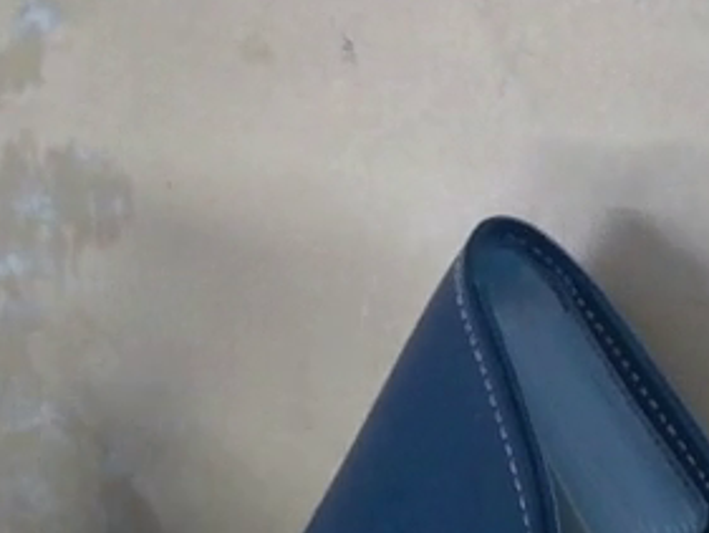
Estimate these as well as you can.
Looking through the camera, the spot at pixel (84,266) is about 30.8 centimeters away.
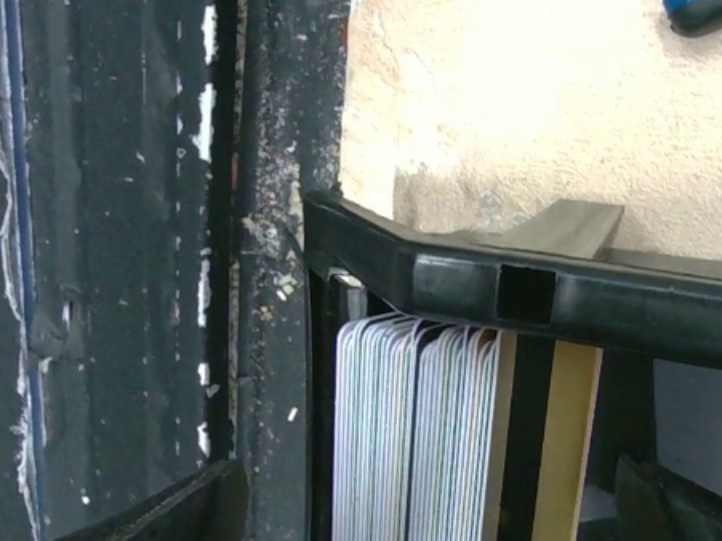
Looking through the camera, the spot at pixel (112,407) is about 21.9 centimeters away.
